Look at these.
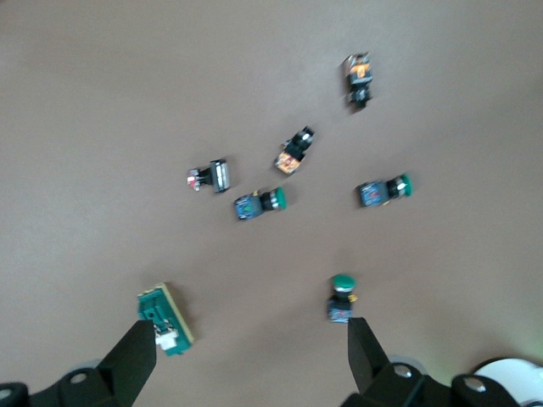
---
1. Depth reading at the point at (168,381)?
about 61.0 cm
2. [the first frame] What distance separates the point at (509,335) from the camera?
about 59.4 cm
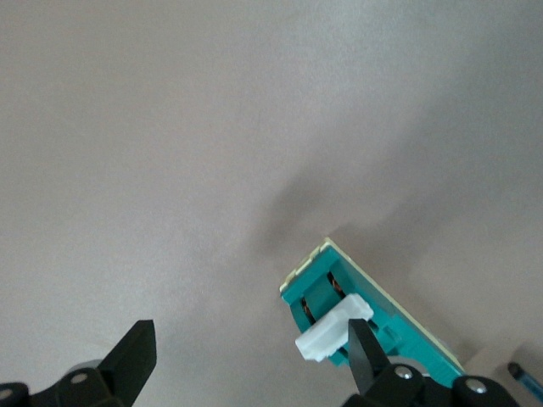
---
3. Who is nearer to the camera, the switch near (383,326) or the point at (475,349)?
the switch near (383,326)
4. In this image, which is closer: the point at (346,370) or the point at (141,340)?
the point at (141,340)
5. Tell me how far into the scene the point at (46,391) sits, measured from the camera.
about 10.4 cm
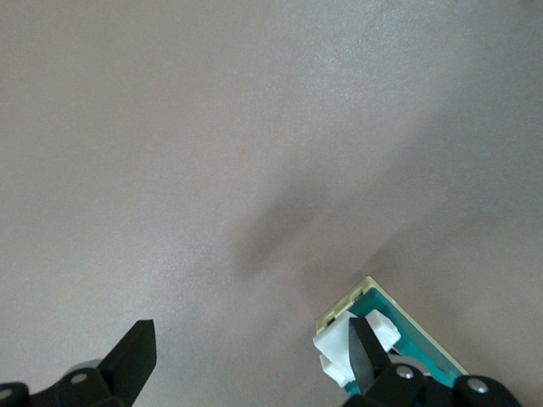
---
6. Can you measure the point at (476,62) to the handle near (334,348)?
about 16.6 cm
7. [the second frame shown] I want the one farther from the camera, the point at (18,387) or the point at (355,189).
the point at (355,189)
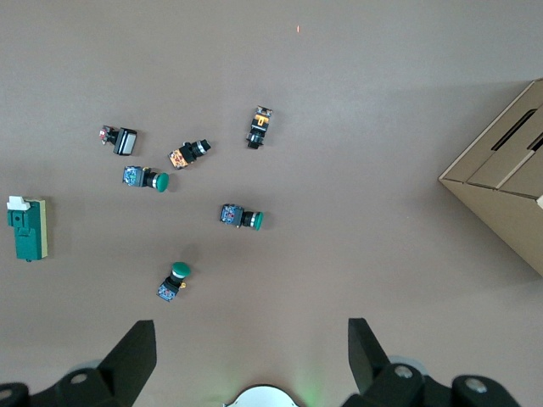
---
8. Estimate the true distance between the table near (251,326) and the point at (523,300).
about 57.2 cm
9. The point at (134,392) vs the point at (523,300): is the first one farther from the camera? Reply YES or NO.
NO
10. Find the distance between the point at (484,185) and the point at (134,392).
about 53.8 cm
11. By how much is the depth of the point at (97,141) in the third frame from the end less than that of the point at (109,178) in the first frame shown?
31.4 cm
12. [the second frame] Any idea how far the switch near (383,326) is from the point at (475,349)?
about 9.1 cm
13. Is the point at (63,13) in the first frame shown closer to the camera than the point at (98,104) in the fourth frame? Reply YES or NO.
YES
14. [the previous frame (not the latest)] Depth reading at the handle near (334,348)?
about 15.8 cm
